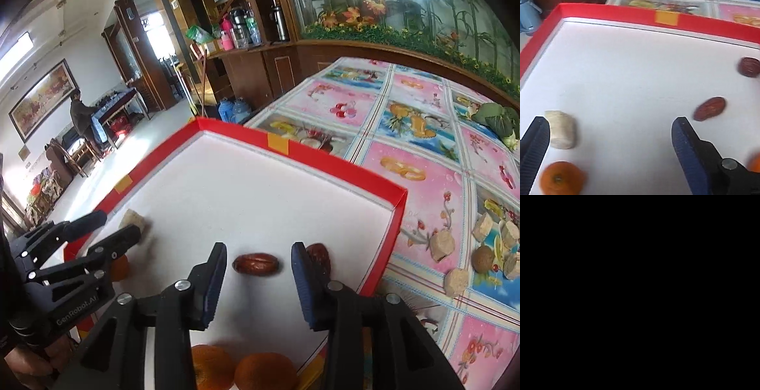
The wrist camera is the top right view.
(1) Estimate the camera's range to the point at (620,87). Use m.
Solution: 0.205 metres.
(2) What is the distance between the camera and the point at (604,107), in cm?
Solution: 19.3 centimetres.
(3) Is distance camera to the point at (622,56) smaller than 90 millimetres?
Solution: No.
